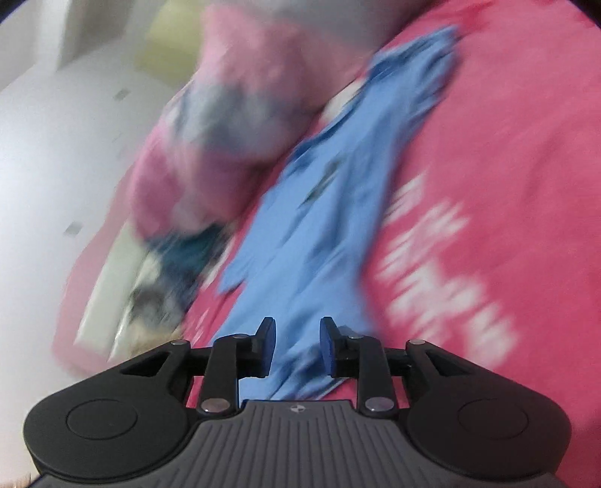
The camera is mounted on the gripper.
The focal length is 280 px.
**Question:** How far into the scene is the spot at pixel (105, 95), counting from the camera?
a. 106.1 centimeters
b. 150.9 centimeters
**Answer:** b

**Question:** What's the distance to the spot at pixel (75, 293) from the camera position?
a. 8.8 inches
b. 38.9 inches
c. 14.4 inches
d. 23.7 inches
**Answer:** b

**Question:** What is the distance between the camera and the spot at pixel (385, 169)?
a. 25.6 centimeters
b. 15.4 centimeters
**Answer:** a

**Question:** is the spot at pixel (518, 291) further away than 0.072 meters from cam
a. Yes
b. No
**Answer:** a

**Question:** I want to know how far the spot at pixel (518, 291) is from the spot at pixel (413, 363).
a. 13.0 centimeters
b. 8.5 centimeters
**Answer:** b

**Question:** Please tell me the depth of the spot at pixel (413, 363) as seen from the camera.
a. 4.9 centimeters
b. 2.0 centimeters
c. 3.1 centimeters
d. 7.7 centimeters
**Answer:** d

